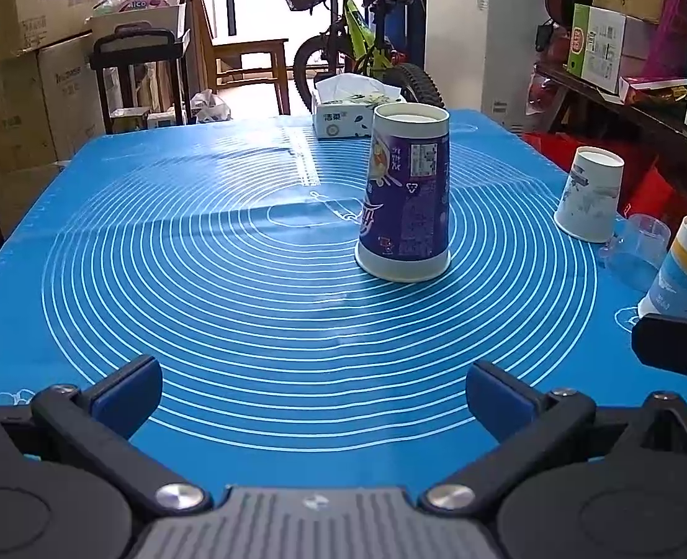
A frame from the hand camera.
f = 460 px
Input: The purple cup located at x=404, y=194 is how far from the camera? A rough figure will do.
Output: About 13 inches.
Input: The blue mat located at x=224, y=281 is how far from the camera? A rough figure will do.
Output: About 14 inches.
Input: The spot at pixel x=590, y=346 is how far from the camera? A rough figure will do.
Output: About 12 inches.
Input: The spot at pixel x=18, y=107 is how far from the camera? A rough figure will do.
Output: About 29 inches.
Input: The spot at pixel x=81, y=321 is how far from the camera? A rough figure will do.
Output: About 12 inches.
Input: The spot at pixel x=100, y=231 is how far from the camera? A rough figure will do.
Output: About 17 inches.
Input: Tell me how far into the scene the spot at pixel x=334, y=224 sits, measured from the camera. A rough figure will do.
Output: About 17 inches.
